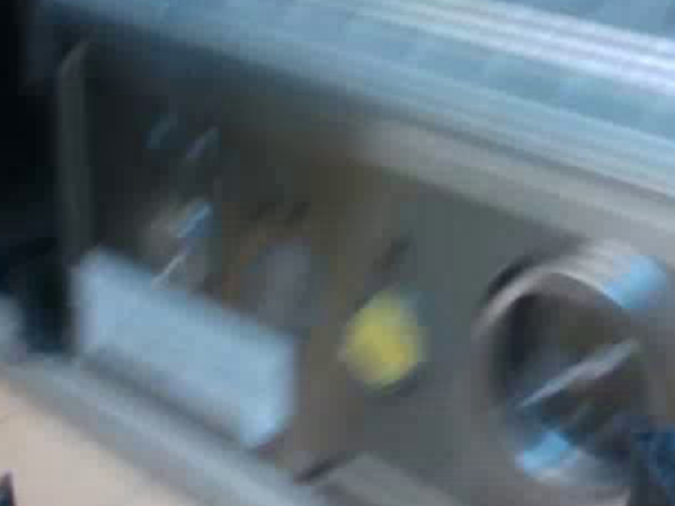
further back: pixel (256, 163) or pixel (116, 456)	pixel (116, 456)
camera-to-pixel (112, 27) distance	30.5 cm
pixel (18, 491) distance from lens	68.3 cm
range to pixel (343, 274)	28.4 cm
